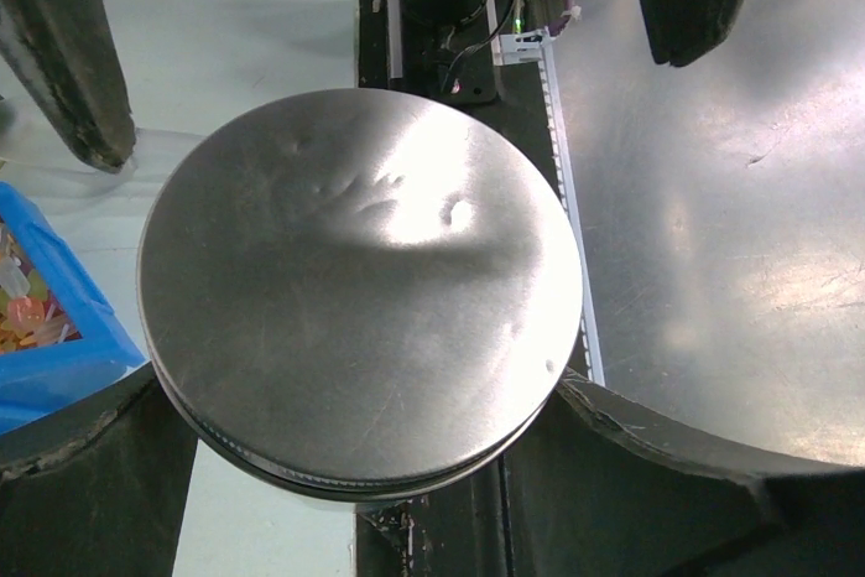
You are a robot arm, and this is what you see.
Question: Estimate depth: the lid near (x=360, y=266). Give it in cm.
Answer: It's 9.6 cm away.

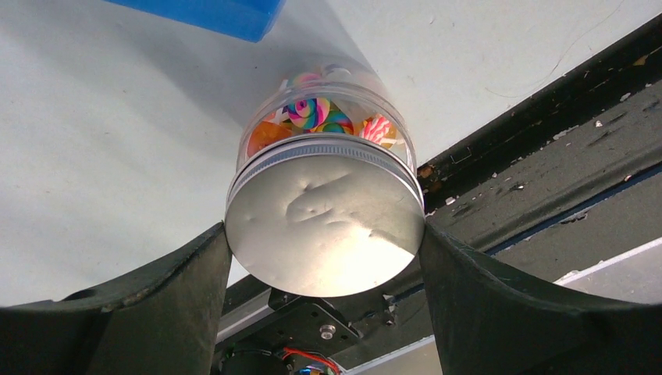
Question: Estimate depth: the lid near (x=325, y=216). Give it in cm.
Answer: It's 12.8 cm away.

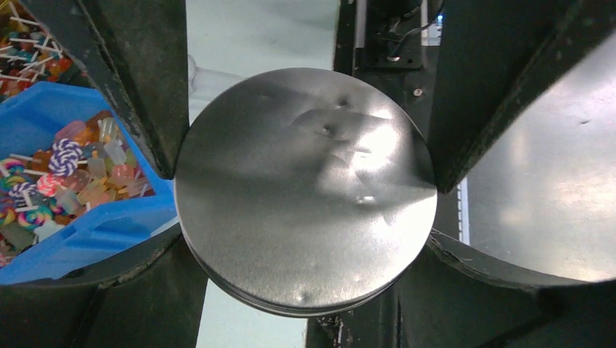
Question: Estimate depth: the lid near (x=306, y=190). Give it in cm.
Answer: It's 9.3 cm away.

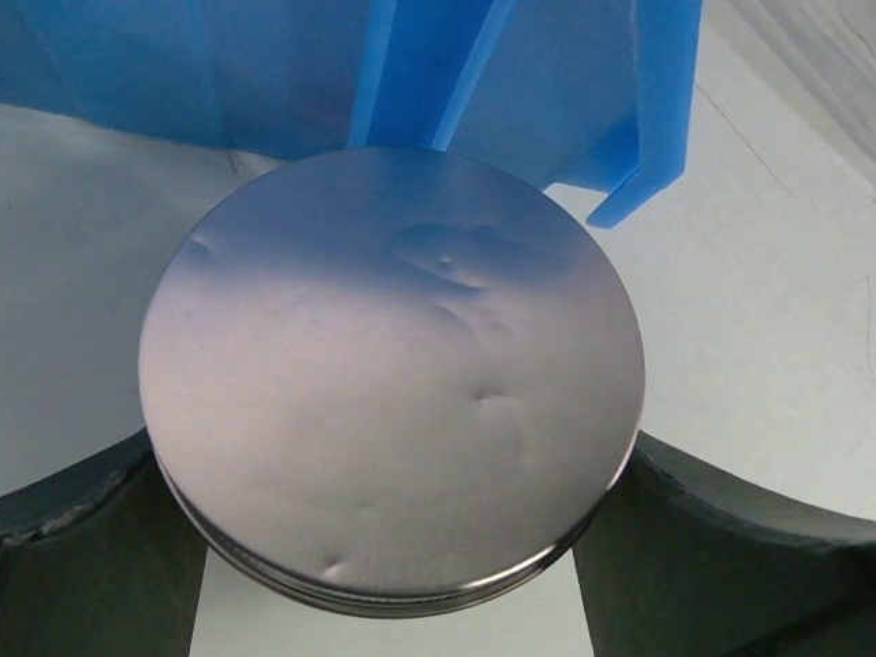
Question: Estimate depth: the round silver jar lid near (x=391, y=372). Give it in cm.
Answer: It's 9.2 cm away.

